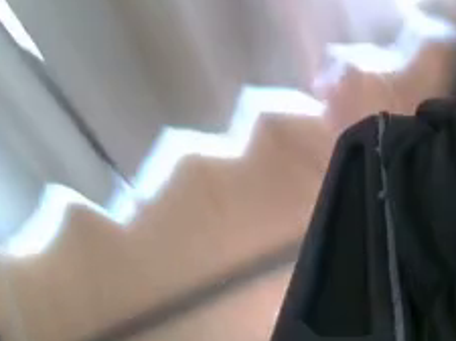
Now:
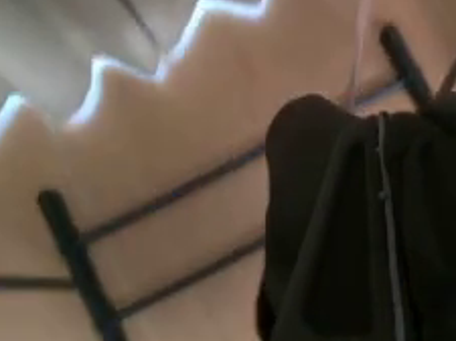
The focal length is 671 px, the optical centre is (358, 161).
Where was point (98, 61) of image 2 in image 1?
[55, 192]
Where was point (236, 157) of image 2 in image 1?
[193, 297]
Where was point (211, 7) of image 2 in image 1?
[183, 146]
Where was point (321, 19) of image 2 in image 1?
[296, 159]
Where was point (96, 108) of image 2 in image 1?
[51, 240]
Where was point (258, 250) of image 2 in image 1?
out of view
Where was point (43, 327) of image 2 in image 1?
out of view
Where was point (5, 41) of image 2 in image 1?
out of view
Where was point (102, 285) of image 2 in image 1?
out of view
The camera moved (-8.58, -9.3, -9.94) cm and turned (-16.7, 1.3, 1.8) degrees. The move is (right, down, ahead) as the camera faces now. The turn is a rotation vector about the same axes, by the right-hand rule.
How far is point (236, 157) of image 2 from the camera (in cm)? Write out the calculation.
Match in image 1: (193, 297)
Lens distortion: small
With the camera's turn undone = (193, 297) rotated by (16.7, -1.3, -1.8) degrees = (181, 105)
Parallax in x = 181 - 236 = -55 px
Pixels from centre = 181 - 358 = -177 px
Depth = (focal length * move right - pixels from centre * move ahead) / parallax = (671 * (-8.58) - (-177) * (-9.94)) / (-55) = (-5757.18 - 1759.38) / (-55) = -7516.56 / (-55) = 136.7 cm
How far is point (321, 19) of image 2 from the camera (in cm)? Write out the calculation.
Match in image 1: (296, 159)
Lens distortion: small
With the camera's turn undone = (296, 159) rotated by (16.7, -1.3, -1.8) degrees = (274, -40)
Parallax in y = -40 - 19 = -59 px
Pixels from centre = -40 - 161 = -201 px
Depth = (focal length * move down - pixels from centre * move ahead) / parallax = (671 * (-9.3) - (-201) * (-9.94)) / (-59) = (-6240.3 - 1997.94) / (-59) = -8238.24 / (-59) = 139.6 cm
